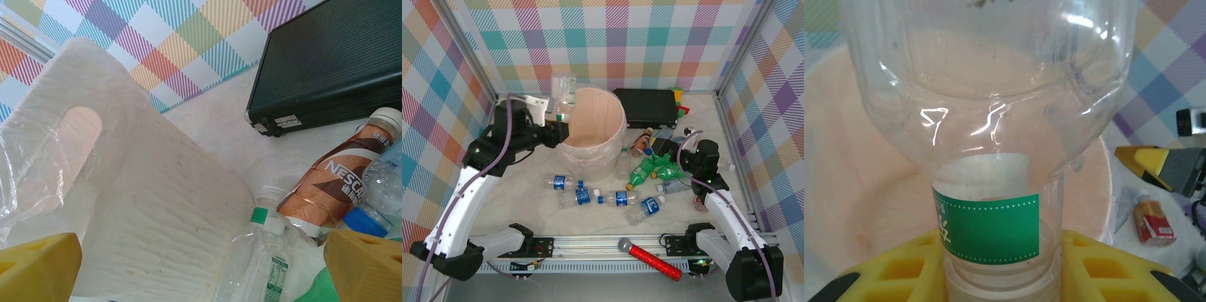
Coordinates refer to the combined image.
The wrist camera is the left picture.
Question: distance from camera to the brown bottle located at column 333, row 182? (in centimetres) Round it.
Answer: 23 cm

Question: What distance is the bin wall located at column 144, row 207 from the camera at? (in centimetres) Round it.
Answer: 23 cm

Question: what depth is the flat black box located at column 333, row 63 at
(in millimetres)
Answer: 299 mm

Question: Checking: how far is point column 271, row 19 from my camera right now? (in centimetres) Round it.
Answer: 50 cm

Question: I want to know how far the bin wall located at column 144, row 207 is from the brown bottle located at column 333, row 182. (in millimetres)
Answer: 180 mm

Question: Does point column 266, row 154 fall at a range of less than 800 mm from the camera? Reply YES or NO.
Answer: YES

